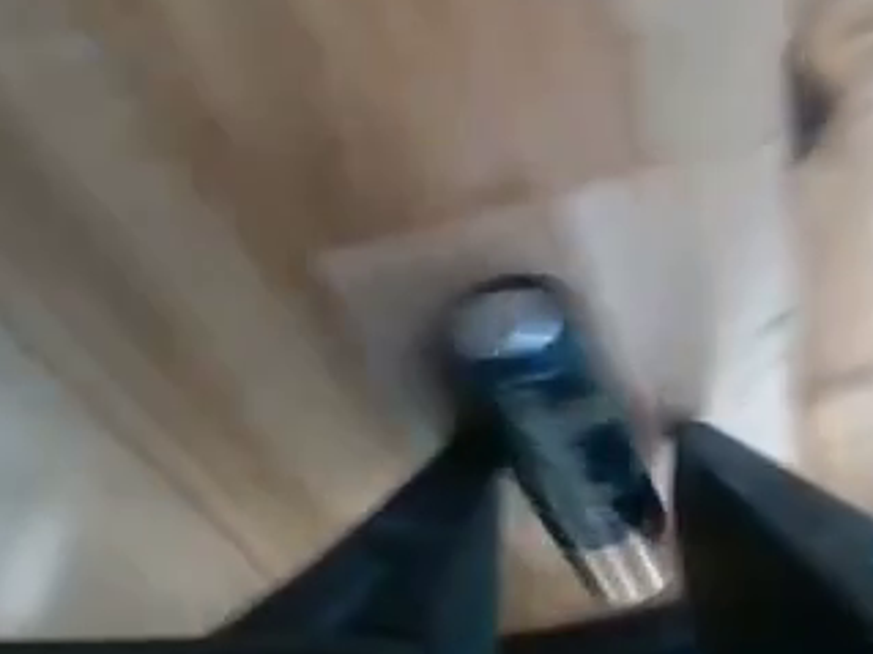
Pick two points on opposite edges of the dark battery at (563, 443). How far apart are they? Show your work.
Actual size ≈ 1.5 cm
Edges: (512, 473), (626, 407)
Size in pixels = sqrt((626 - 512)^2 + (473 - 407)^2) = 132 px
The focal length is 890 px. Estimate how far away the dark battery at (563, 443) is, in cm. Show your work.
Distance from the camera = focal length * actual size / size in pixels = 890 * 1.5 / 132 = 10.1 cm
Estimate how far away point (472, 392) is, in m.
0.092
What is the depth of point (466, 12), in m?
0.063
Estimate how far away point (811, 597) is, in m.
0.067
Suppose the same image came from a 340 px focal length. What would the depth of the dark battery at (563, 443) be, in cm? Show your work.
Distance from the camera = focal length * actual size / size in pixels = 340 * 1.5 / 132 = 3.9 cm
